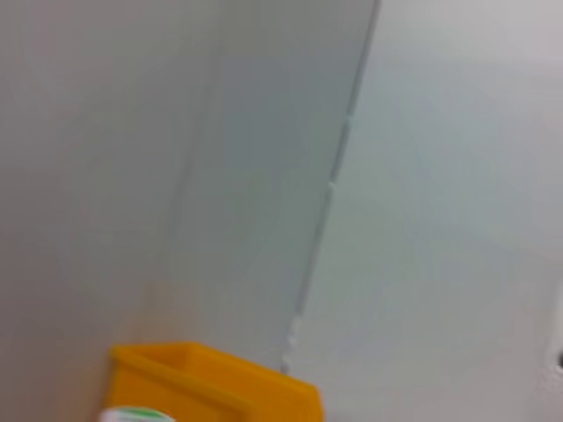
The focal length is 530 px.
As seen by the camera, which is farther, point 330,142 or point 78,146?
point 330,142

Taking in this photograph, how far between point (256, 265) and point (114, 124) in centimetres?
34.3

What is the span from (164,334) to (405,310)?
1.444ft

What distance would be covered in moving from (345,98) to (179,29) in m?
0.41

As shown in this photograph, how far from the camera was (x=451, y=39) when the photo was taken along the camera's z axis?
3.036ft

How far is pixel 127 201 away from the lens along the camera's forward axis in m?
0.54

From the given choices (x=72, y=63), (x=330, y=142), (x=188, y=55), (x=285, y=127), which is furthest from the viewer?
(x=330, y=142)

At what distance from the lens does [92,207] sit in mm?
502

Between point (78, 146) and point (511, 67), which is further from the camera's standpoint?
point (511, 67)

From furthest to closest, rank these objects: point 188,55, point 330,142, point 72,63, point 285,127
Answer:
point 330,142 → point 285,127 → point 188,55 → point 72,63

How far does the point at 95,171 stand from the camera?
1.631 ft

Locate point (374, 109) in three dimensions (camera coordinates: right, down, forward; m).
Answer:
(0.176, -0.186, 0.959)

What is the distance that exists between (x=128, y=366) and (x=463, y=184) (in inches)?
23.69

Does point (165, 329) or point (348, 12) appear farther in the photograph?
point (348, 12)

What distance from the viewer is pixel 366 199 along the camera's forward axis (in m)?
0.95

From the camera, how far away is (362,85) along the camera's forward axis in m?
0.97

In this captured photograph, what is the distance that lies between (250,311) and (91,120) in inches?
16.28

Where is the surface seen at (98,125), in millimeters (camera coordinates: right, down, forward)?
(-161, -80, 491)

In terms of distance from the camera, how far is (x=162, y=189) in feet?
1.90

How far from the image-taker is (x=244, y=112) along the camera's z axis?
67.8 cm

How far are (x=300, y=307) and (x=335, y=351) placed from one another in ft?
0.32

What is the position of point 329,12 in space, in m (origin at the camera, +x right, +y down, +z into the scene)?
(0.081, -0.302, 0.812)

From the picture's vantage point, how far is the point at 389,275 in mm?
922
